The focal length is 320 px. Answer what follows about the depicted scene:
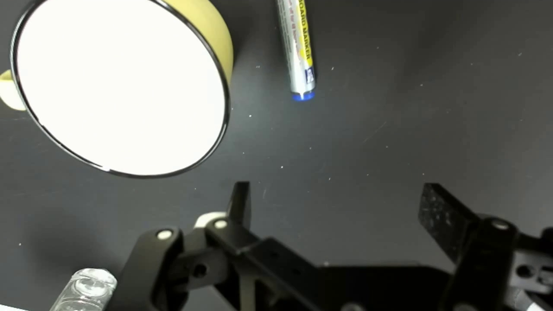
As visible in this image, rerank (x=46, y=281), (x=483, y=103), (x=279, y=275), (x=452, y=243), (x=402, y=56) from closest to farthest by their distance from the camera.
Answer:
(x=279, y=275), (x=452, y=243), (x=402, y=56), (x=483, y=103), (x=46, y=281)

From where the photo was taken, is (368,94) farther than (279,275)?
Yes

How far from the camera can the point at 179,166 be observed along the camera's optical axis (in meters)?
0.174

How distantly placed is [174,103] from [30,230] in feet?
0.913

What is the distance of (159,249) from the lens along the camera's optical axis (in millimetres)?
100

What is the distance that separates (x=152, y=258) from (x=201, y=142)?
0.080m

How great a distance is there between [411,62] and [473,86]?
56mm

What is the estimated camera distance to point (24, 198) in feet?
0.971

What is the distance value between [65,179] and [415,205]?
331mm

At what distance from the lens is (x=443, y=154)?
282 mm

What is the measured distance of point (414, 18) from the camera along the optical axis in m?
0.216

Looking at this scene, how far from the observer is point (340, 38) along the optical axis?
0.728 feet

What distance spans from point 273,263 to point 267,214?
232mm

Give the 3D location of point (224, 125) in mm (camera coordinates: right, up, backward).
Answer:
(-27, 16, -160)

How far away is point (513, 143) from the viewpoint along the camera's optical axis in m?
0.277

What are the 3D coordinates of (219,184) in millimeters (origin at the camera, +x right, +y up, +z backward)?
(-54, -25, -294)

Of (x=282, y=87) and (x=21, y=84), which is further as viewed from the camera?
(x=282, y=87)

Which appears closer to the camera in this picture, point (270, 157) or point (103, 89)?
point (103, 89)

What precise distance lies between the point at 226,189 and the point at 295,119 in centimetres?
9.6

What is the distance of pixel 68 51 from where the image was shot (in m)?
0.137

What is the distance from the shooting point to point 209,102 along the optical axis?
152 millimetres

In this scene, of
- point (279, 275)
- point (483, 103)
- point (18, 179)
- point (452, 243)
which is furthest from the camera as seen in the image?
point (18, 179)

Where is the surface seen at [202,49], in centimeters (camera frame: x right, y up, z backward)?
(-3.3, 4.7, -13.8)
